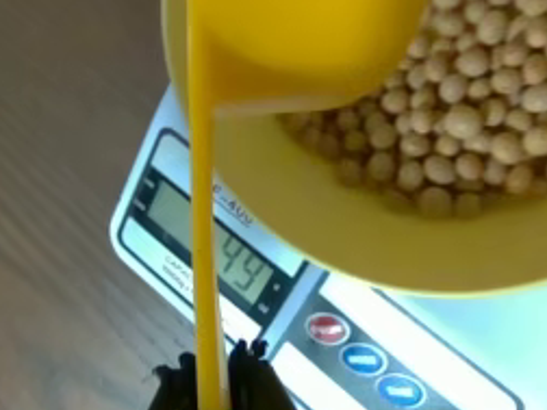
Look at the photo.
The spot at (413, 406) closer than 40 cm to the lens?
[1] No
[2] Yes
[2]
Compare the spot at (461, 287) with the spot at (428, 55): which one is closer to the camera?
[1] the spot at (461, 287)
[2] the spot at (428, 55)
[1]
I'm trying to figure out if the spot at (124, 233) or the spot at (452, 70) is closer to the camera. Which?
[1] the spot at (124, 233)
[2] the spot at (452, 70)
[2]
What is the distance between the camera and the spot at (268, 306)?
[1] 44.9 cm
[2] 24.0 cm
[2]
